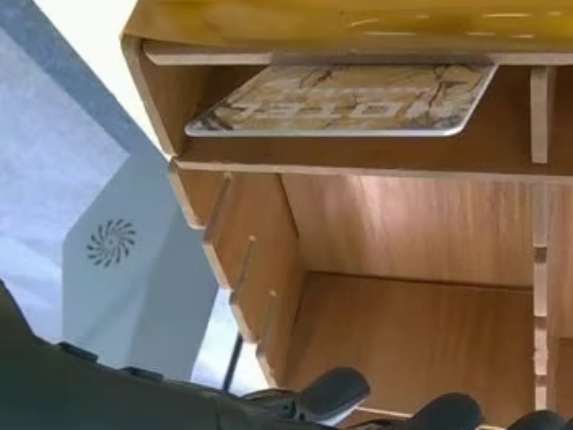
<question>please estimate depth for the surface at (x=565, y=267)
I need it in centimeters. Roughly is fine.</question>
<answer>The depth is 23 cm.</answer>
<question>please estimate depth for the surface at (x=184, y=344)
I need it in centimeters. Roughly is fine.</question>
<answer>The depth is 127 cm.</answer>
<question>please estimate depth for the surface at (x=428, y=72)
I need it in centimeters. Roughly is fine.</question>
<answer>The depth is 15 cm.</answer>
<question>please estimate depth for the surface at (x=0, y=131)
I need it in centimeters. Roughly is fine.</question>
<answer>The depth is 225 cm.</answer>
